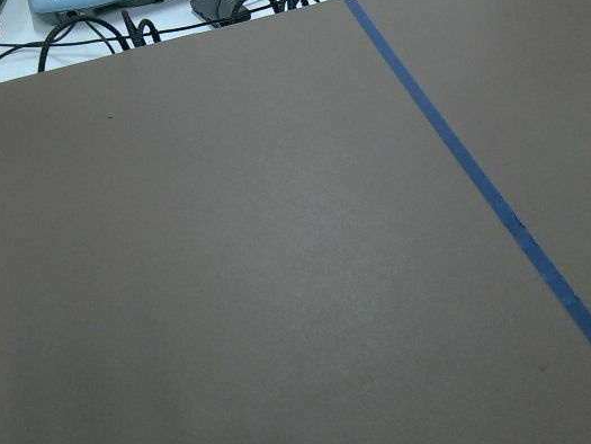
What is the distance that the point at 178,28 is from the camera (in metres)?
0.629

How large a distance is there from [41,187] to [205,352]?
0.561 feet

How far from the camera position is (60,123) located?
385 mm

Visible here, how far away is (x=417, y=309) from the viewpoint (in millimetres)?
271

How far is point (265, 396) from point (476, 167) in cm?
19.2

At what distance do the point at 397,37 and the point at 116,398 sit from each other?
0.332m

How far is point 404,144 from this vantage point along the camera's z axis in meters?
0.345

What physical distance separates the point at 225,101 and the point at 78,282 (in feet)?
0.547

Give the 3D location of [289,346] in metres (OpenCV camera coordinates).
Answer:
(-0.003, 0.063, 0.264)

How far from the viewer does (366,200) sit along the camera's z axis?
0.318 metres

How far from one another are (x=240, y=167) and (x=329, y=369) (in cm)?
15.0

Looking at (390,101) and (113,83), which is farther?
(113,83)

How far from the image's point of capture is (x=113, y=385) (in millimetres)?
259

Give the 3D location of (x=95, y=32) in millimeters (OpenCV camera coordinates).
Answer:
(-245, -232, 644)

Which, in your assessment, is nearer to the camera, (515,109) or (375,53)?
(515,109)

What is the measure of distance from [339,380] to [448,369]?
53 millimetres

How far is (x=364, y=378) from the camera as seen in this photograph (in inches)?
9.87

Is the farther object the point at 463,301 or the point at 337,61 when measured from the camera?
the point at 337,61

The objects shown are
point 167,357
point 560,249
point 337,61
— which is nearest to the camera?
point 167,357

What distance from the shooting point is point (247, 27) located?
0.443m

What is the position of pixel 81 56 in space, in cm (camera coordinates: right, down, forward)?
(-25.0, -19.3, 61.6)

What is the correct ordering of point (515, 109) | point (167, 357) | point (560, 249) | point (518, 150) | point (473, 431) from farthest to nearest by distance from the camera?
point (515, 109) → point (518, 150) → point (560, 249) → point (167, 357) → point (473, 431)

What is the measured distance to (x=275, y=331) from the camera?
0.270m
